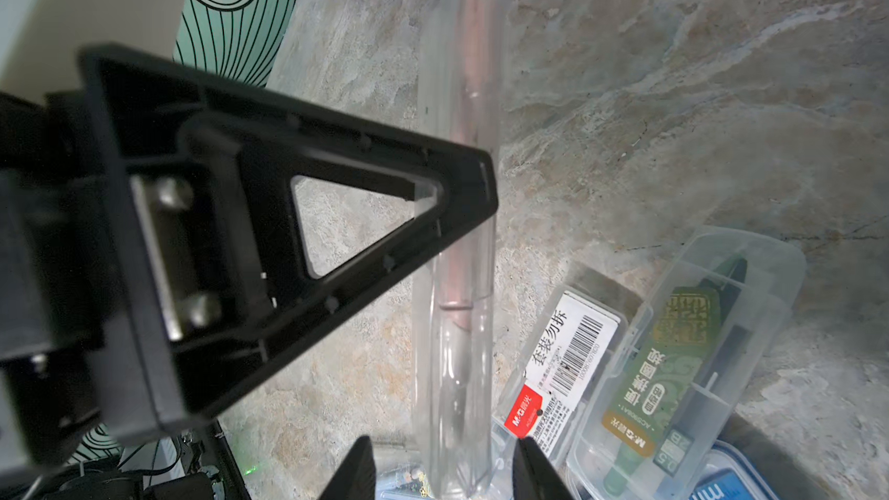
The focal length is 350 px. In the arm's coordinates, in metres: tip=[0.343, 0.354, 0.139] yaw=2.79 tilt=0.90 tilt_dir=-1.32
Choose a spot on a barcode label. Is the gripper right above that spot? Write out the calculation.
Barcode label: at (573, 365)
Where the gripper would land: (561, 406)
Gap right in the picture ≈ 0.008 m
Gap up in the picture ≈ 0.020 m
Picture right, in the arm's axes = (cos(yaw), sin(yaw)) = (cos(2.79), sin(2.79)) = (-0.939, 0.344)
Picture up, in the arm's axes = (-sin(yaw), cos(yaw)) = (-0.344, -0.939)
Move = gap right × picture right + gap up × picture up = 0.008 × (-0.939, 0.344) + 0.020 × (-0.344, -0.939) = (-0.014, -0.016) m
Goal = tip + move = (0.343, 0.354) + (-0.014, -0.016) = (0.329, 0.338) m
Distance to move = √((-0.014)² + (-0.016)²) = 0.021 m
Lined up (within 0.02 m)? 0.021 ≥ 0.02, so no
